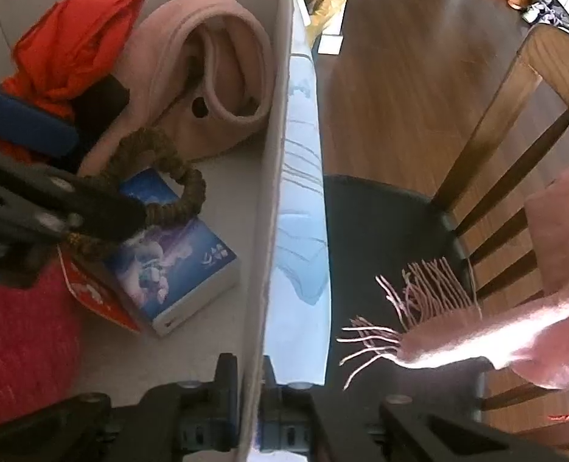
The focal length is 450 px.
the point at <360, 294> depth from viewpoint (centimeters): 59
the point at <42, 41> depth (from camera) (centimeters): 18
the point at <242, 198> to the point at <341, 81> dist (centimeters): 129
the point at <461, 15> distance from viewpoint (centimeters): 180
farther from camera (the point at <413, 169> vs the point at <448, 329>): point at <413, 169>
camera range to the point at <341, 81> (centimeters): 144
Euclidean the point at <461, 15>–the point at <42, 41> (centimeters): 207
